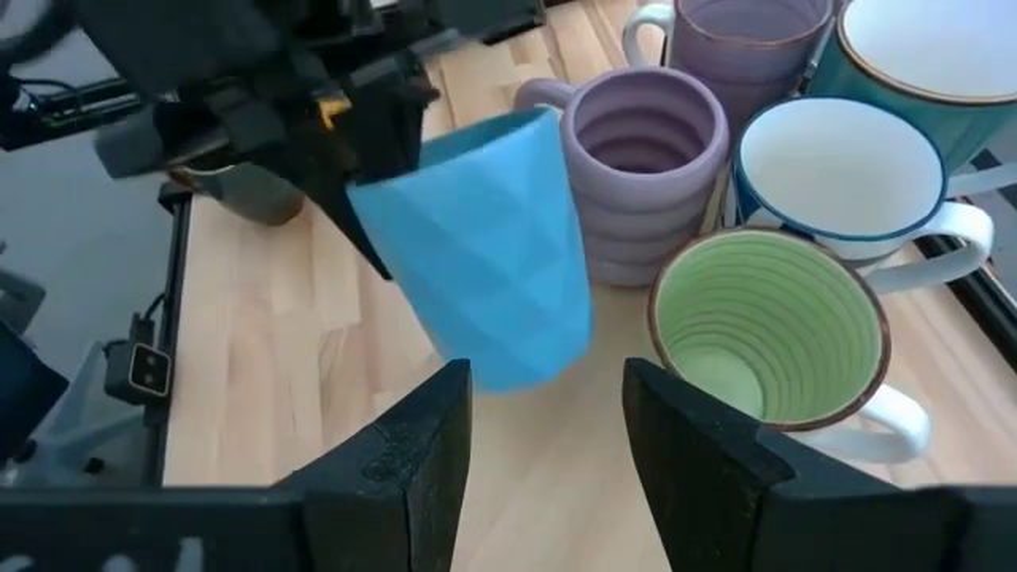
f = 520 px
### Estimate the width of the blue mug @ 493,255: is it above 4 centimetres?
Yes

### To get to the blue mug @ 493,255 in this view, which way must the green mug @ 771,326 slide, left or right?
Left

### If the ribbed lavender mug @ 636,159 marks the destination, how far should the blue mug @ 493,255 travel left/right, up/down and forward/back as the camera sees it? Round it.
8 centimetres right, then 7 centimetres up, then 12 centimetres forward

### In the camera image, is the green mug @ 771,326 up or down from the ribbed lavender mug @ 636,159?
Down

